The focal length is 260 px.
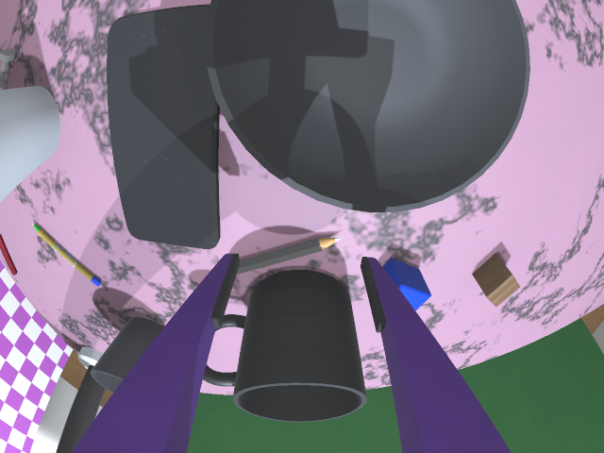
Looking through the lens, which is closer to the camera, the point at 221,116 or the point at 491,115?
the point at 491,115

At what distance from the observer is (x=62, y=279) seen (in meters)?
0.203

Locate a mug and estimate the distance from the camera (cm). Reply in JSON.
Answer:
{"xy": [296, 350], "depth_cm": 13.0}

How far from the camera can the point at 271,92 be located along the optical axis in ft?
0.350

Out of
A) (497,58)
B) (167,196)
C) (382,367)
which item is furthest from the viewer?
(382,367)

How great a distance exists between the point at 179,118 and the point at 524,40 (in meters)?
0.172

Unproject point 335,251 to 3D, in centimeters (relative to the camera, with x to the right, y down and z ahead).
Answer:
(2.3, 1.7, 17.6)

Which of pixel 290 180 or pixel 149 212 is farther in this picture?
pixel 149 212

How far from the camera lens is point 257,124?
4.00 inches

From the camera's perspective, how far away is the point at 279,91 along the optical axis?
0.109m

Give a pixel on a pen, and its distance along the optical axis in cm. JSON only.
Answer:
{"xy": [67, 256], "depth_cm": 17.7}

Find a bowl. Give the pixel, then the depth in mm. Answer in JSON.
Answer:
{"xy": [371, 92], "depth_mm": 117}

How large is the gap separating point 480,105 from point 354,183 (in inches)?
3.09

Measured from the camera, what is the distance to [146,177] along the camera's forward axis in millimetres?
136

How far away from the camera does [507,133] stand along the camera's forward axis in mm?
91

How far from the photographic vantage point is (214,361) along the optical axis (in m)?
0.268

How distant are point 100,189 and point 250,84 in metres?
0.135

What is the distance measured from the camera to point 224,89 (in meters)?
0.086

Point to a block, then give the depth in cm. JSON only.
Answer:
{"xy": [495, 280], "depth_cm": 16.8}

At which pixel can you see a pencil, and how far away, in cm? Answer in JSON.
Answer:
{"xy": [285, 254], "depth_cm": 16.7}

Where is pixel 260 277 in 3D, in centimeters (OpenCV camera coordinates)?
(-3.1, 3.8, 19.0)

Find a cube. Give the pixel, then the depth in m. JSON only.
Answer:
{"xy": [409, 281], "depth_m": 0.162}

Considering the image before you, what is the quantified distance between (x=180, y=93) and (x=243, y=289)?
145 mm
